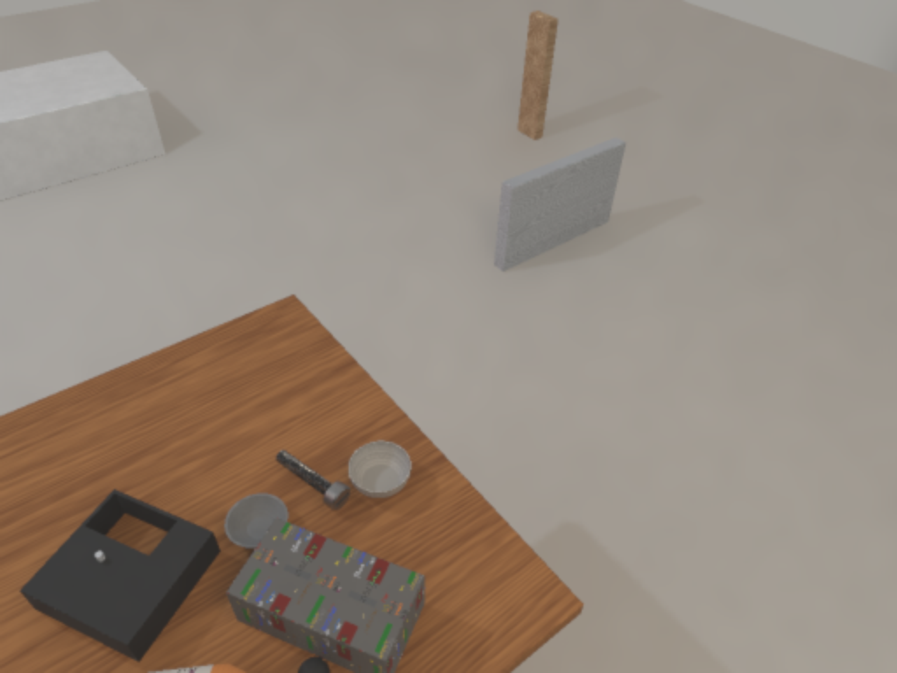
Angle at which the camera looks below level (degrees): 43
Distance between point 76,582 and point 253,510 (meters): 0.221
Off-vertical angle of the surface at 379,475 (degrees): 89
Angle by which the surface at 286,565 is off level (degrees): 0
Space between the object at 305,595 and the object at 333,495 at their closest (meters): 0.067
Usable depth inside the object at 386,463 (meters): 0.033
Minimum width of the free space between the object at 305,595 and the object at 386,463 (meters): 0.102
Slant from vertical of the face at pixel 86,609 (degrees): 90
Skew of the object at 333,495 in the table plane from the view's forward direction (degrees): 55
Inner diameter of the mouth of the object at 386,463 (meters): 0.086
